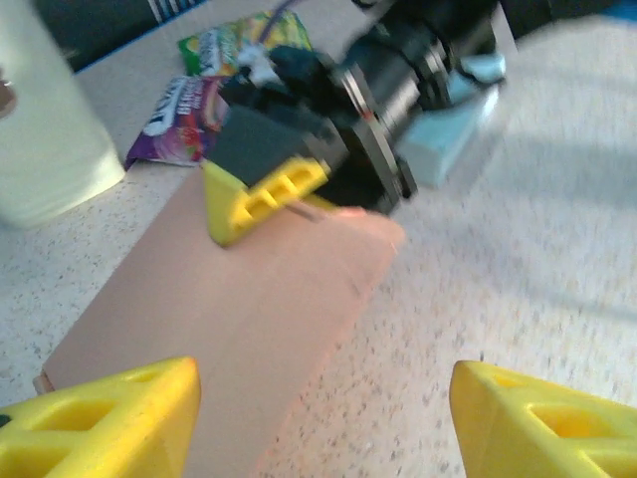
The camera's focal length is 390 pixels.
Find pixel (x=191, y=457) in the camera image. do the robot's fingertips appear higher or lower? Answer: higher
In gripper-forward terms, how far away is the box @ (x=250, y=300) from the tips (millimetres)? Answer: 69 mm
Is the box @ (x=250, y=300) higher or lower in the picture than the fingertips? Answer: higher
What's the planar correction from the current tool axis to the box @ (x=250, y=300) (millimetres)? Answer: left: 32 mm, down: 27 mm
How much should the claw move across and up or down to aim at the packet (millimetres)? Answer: left: 132 mm, up: 13 mm
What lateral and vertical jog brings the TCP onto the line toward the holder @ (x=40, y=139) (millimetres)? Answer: left: 231 mm, up: 3 mm
